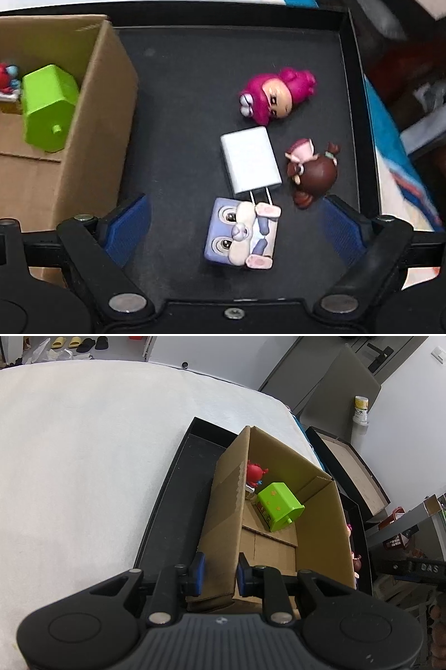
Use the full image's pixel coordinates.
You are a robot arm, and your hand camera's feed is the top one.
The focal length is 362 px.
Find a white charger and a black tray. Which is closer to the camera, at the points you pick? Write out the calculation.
White charger: pixel (250, 162), depth ~ 26.9 cm
Black tray: pixel (350, 65), depth ~ 31.9 cm
Comparison: 26.9 < 31.9
Closer: white charger
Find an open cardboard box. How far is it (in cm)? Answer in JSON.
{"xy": [99, 133], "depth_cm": 21.9}
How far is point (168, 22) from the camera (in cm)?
34.6
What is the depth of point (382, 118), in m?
0.32
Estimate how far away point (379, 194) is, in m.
0.25
